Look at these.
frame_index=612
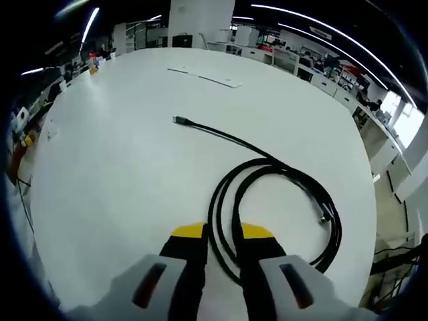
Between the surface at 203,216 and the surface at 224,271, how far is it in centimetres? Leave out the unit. 5.9
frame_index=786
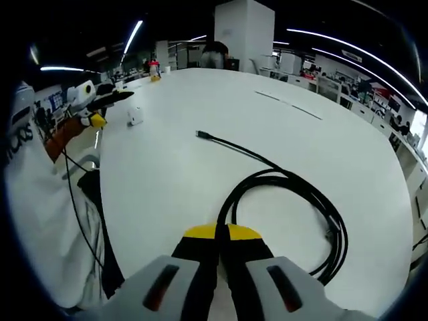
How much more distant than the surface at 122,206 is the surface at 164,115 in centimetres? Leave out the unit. 20.0
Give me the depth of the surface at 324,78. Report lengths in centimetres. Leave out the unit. 133.1
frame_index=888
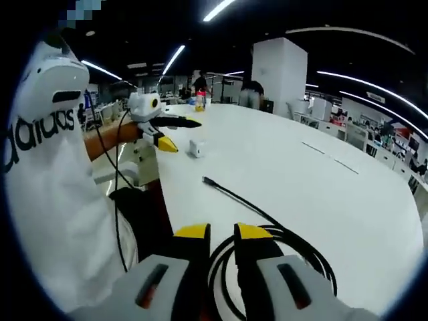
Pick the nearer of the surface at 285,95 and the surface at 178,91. surface at 285,95
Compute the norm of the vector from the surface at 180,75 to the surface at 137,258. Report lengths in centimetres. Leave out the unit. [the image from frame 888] 708.4
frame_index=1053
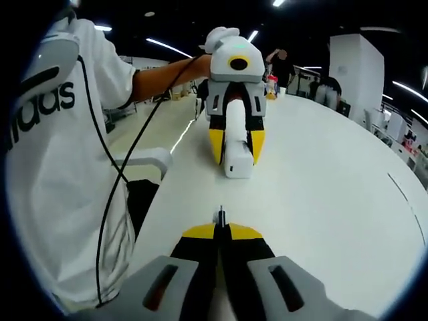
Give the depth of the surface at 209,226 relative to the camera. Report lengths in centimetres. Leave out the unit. 10.4
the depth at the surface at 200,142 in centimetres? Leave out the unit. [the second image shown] 24.5
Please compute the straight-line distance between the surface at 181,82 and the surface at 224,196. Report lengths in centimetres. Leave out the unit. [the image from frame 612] 33.4
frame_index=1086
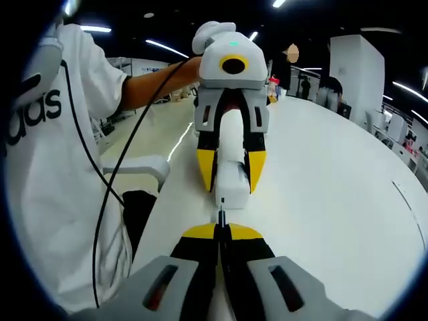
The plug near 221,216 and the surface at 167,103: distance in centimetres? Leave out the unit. 548.0
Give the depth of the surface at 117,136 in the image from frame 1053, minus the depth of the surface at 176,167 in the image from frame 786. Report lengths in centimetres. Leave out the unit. 199.1
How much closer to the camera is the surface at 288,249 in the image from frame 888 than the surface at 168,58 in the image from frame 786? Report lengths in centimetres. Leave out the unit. 477.8
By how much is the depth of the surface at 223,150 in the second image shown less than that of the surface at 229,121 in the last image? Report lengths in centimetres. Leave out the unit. 19.8
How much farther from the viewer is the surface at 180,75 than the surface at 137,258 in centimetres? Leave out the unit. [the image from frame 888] 530.6
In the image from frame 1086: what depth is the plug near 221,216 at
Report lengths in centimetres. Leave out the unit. 13.2
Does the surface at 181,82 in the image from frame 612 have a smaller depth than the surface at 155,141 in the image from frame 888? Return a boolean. false
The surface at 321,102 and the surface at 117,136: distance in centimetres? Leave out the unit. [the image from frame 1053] 364.6
